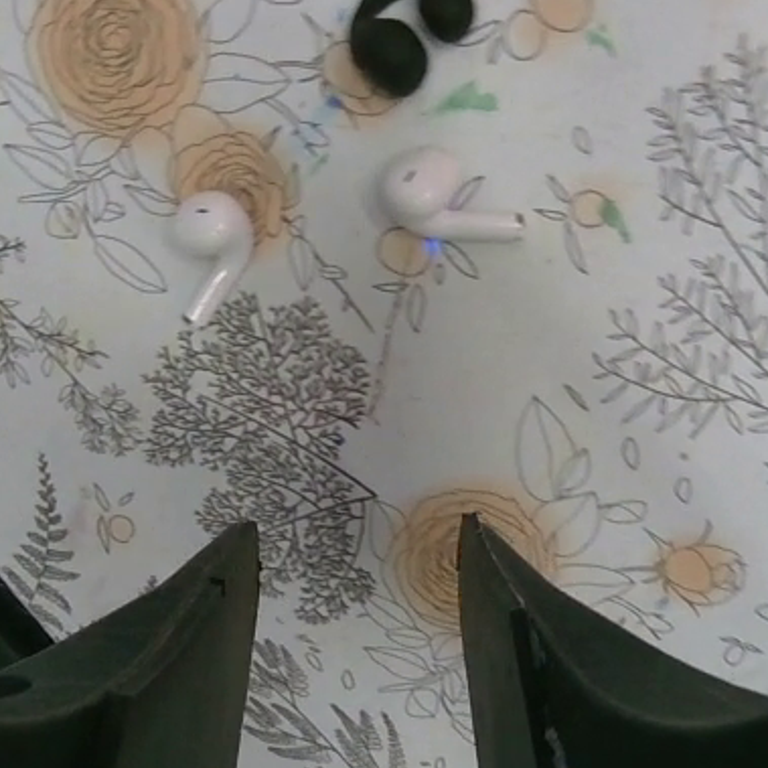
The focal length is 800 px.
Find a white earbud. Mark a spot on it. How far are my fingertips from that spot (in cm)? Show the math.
Where the fingertips would meet: at (358, 541), depth ≈ 14.9 cm
White earbud: at (420, 181), depth ≈ 16.7 cm
Ahead = object depth − fingertip depth = 16.7 − 14.9 = 1.8 cm
Right of the fingertips ≈ 1.3 cm
Down from the fingertips ≈ -7.3 cm
Distance = √(ahead² + right² + down²) = √(1.8² + 1.3² + (-7.3)²) = 7.6 cm
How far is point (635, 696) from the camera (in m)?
0.07
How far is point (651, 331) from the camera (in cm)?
18.1
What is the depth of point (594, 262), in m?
0.18
